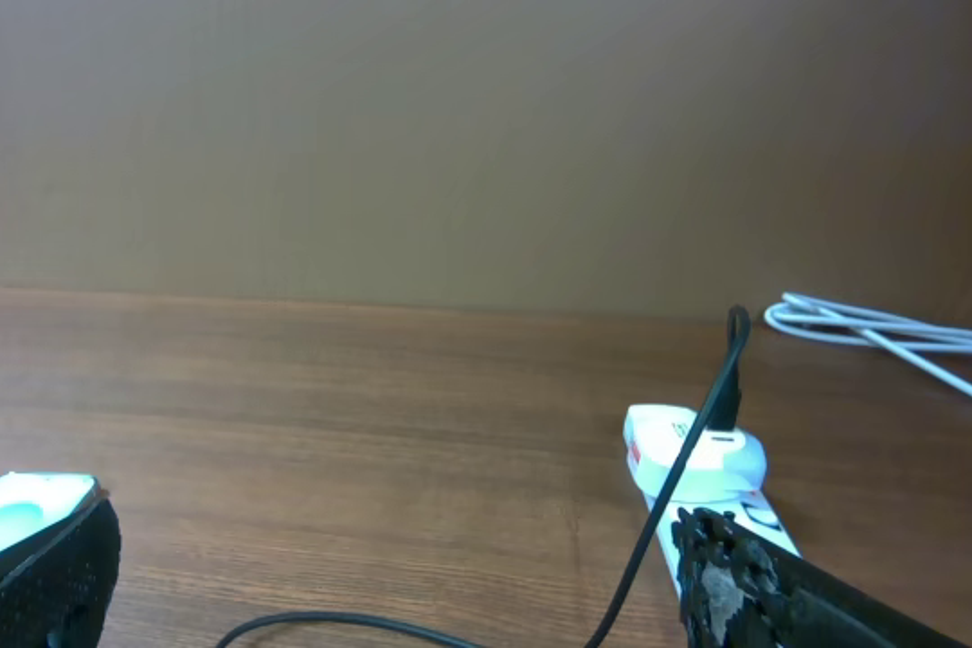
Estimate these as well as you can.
How far the fingers are from the phone at <29, 501>? (in centimeters) No need to be exact.
35 centimetres
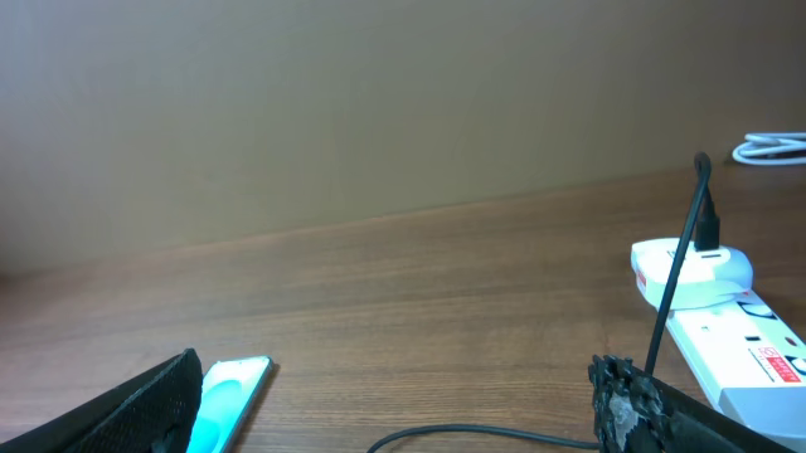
How far the fingers are from the phone at <236, 376>? (in centimeters) No need to be exact.
34 centimetres
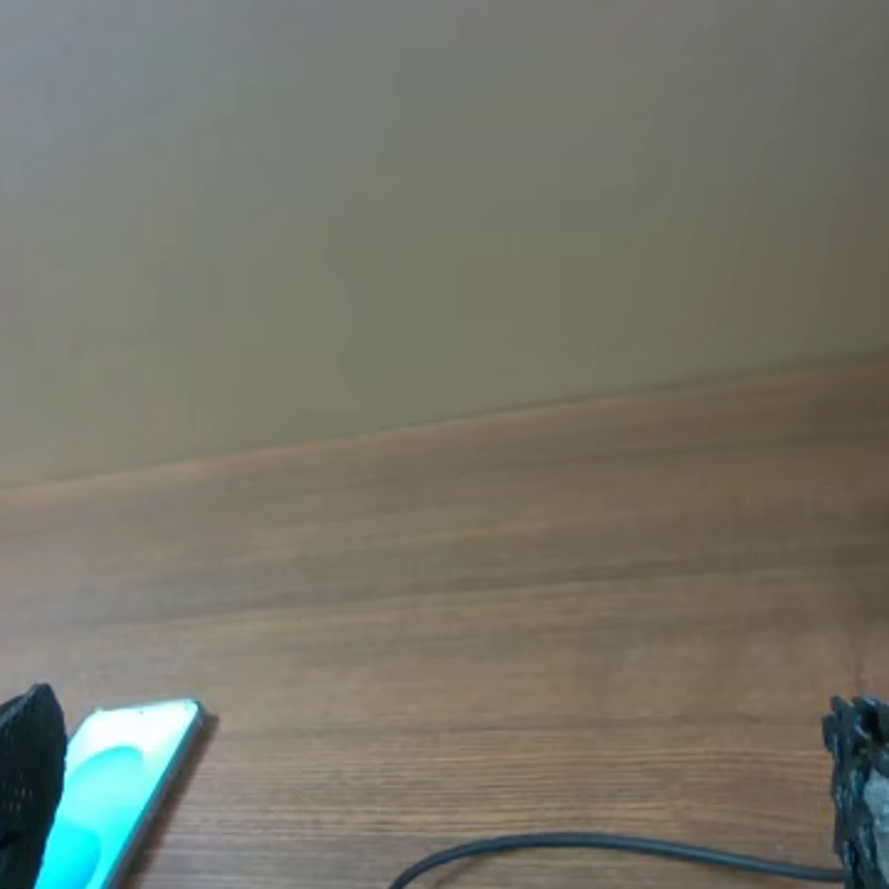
How far the fingers are from the phone at <127, 751>? (in centimeters) No need to be exact.
34 centimetres
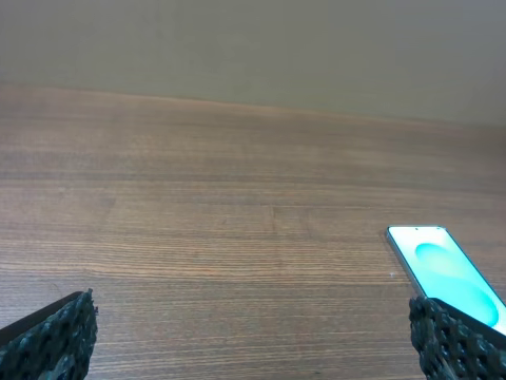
How far the fingers are from the phone at <446, 278>? (in centimeters) No need to be exact.
28 centimetres
